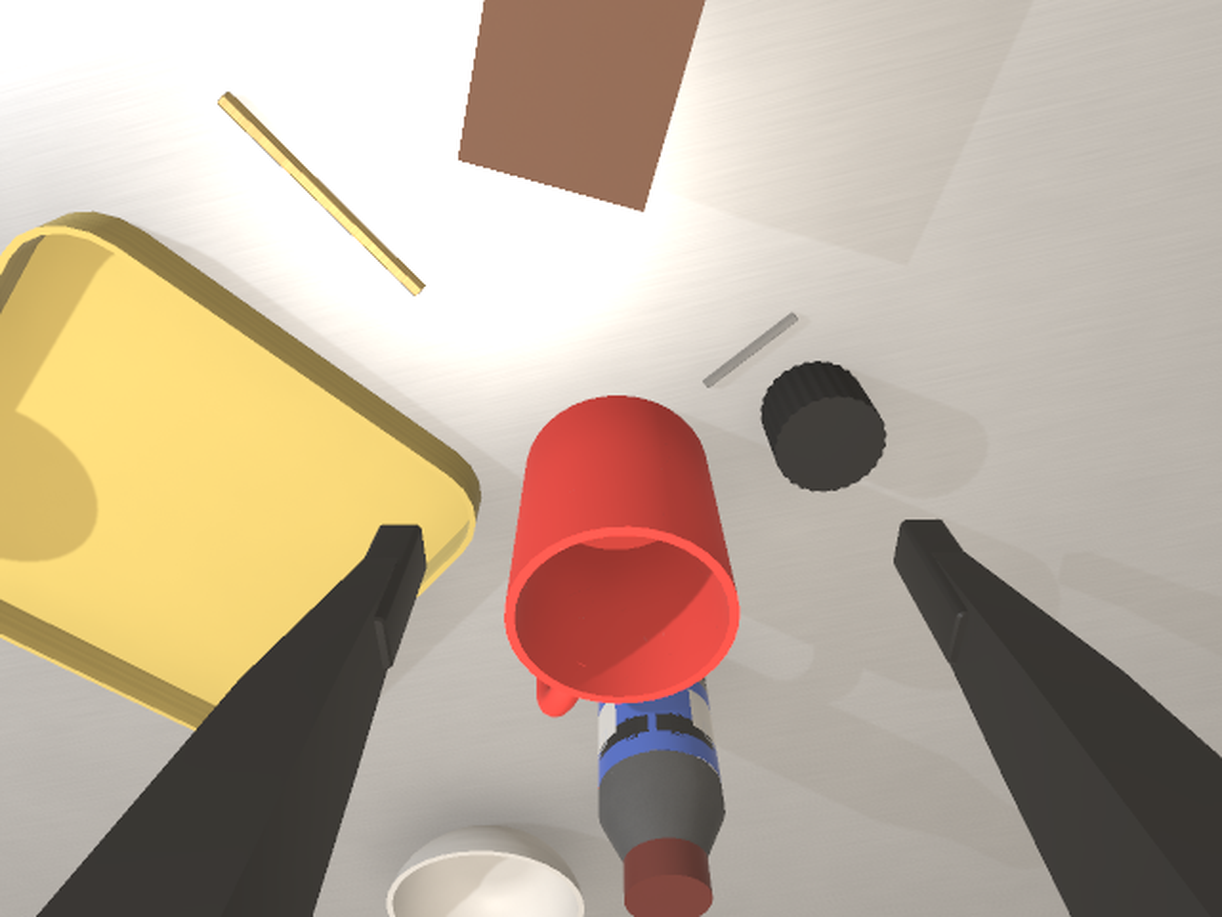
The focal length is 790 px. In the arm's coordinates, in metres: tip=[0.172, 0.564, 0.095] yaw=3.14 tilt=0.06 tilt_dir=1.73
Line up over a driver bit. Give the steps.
Driver bit: pixel (751, 350)
Where the gripper would land: (636, 326)
Offset right in the picture ≈ 0.039 m
Offset up in the picture ≈ -0.008 m
Picture right, in the arm's axes = (cos(yaw), sin(yaw)) = (cos(3.14), sin(3.14)) = (-1.000, 0.002)
Picture up, in the arm's axes = (-sin(yaw), cos(yaw)) = (-0.002, -1.000)
Move = offset right · picture right + offset up · picture up = 0.039 · (-1.000, 0.002) + (-0.008) · (-0.002, -1.000) = (-0.039, 0.008) m
Target = tip + move = (0.172, 0.564) + (-0.039, 0.008) = (0.133, 0.572) m
Length of the move = √((-0.039)² + 0.008²) = 0.040 m
Already lined up (within 0.02 m)? 0.040 ≥ 0.02, so no
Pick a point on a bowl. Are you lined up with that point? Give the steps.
Bowl: pixel (485, 877)
Where the gripper would land: (636, 326)
Offset right in the picture ≈ -0.080 m
Offset up in the picture ≈ -0.316 m
Picture right, in the arm's axes = (cos(yaw), sin(yaw)) = (cos(3.14), sin(3.14)) = (-1.000, 0.002)
Picture up, in the arm's axes = (-sin(yaw), cos(yaw)) = (-0.002, -1.000)
Move = offset right · picture right + offset up · picture up = -0.080 · (-1.000, 0.002) + (-0.316) · (-0.002, -1.000) = (0.081, 0.316) m
Target = tip + move = (0.172, 0.564) + (0.081, 0.316) = (0.253, 0.880) m
Length of the move = √(0.081² + 0.316²) = 0.326 m
Lined up (within 0.02 m)? 0.326 ≥ 0.02, so no
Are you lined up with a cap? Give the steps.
Cap: pixel (821, 426)
Where the gripper would land: (636, 326)
Offset right in the picture ≈ 0.060 m
Offset up in the picture ≈ -0.025 m
Picture right, in the arm's axes = (cos(yaw), sin(yaw)) = (cos(3.14), sin(3.14)) = (-1.000, 0.002)
Picture up, in the arm's axes = (-sin(yaw), cos(yaw)) = (-0.002, -1.000)
Move = offset right · picture right + offset up · picture up = 0.060 · (-1.000, 0.002) + (-0.025) · (-0.002, -1.000) = (-0.060, 0.025) m
Target = tip + move = (0.172, 0.564) + (-0.060, 0.025) = (0.112, 0.589) m
Length of the move = √((-0.060)² + 0.025²) = 0.065 m
Lined up (within 0.02 m)? 0.065 ≥ 0.02, so no
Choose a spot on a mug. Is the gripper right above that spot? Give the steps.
Mug: pixel (623, 585)
Where the gripper would land: (636, 326)
Offset right in the picture ≈ -0.005 m
Offset up in the picture ≈ -0.093 m
Picture right, in the arm's axes = (cos(yaw), sin(yaw)) = (cos(3.14), sin(3.14)) = (-1.000, 0.002)
Picture up, in the arm's axes = (-sin(yaw), cos(yaw)) = (-0.002, -1.000)
Move = offset right · picture right + offset up · picture up = -0.005 · (-1.000, 0.002) + (-0.093) · (-0.002, -1.000) = (0.005, 0.093) m
Target = tip + move = (0.172, 0.564) + (0.005, 0.093) = (0.177, 0.657) m
Length of the move = √(0.005² + 0.093²) = 0.093 m
Lined up (within 0.02 m)? 0.093 ≥ 0.02, so no
